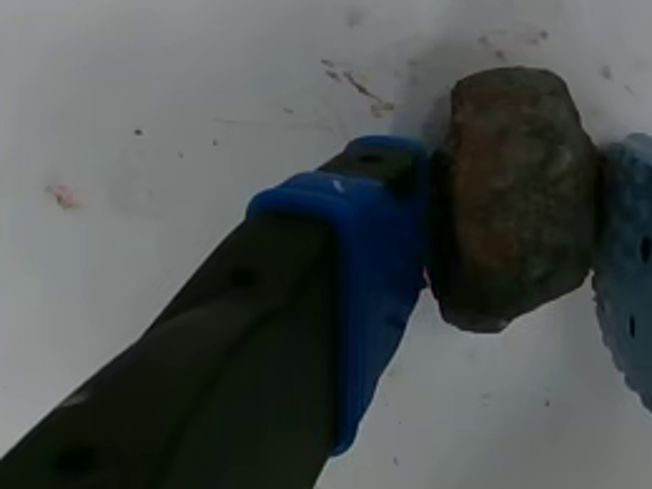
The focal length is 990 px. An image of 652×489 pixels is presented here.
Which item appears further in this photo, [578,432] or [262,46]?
[578,432]

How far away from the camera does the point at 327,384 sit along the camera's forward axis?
0.115m

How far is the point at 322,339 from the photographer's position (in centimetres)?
11.0

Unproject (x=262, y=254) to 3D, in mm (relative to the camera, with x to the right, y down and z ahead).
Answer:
(-7, 1, 104)

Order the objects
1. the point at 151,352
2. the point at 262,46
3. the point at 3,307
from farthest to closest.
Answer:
the point at 3,307 > the point at 262,46 > the point at 151,352

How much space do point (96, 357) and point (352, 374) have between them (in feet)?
0.125

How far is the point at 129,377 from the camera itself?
88 mm

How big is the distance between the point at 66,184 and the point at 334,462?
54mm

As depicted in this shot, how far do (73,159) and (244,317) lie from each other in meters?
0.039

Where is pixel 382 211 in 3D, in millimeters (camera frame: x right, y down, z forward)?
(7, -4, 115)

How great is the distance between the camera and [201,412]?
3.32 inches

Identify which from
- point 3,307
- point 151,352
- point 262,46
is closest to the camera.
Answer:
point 151,352

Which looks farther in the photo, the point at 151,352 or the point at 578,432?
the point at 578,432

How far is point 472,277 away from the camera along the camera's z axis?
12.0cm

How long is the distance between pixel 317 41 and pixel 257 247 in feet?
0.080

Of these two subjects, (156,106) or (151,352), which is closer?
(151,352)

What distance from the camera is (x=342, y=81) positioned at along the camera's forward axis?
113mm

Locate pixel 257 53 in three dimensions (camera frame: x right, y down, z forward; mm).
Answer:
(-8, -22, 112)

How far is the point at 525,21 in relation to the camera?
0.107m

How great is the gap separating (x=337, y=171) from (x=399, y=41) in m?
0.018

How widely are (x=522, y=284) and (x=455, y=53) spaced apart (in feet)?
0.097

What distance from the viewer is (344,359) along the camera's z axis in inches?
4.59

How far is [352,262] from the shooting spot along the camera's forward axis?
109mm
